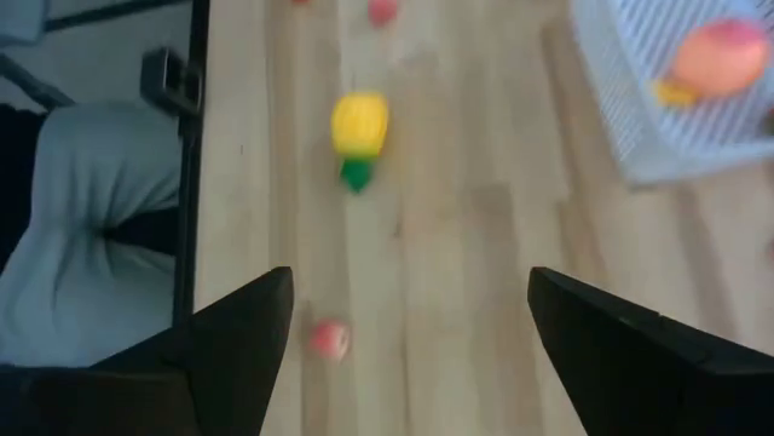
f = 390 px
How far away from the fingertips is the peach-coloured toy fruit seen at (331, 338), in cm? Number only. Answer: 21.2
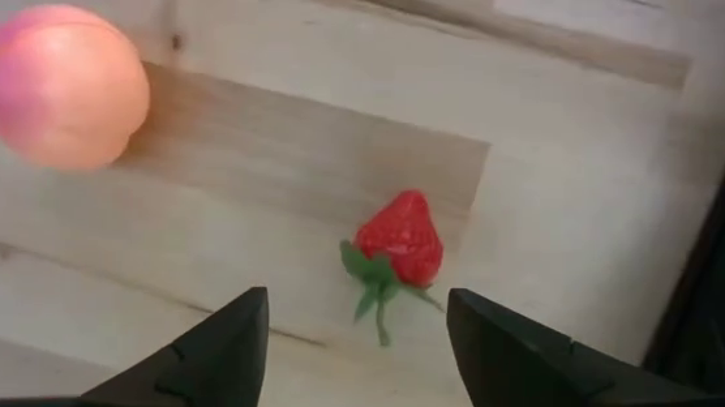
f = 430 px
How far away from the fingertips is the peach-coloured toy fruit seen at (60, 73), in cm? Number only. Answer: 11.5
